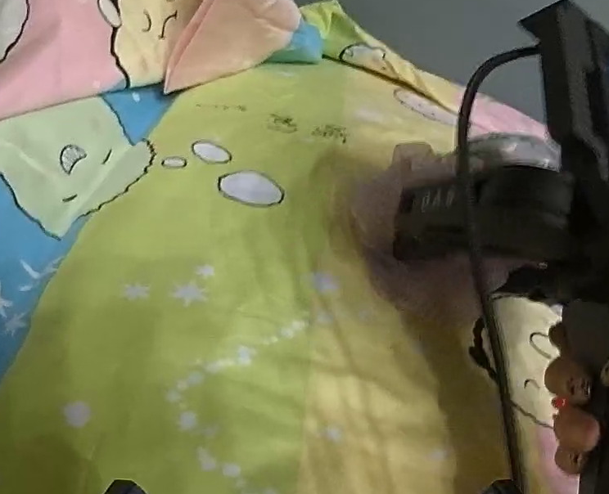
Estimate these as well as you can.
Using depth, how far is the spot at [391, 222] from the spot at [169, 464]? 6.4 in.
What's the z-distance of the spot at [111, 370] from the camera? 7.1 in.
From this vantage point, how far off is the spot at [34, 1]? 9.2 in.
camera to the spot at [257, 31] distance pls 14.9 in.
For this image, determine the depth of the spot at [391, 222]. 10.3 in.
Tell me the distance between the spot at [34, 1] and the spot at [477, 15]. 17.5 in.
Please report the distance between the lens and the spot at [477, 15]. 19.7 in.
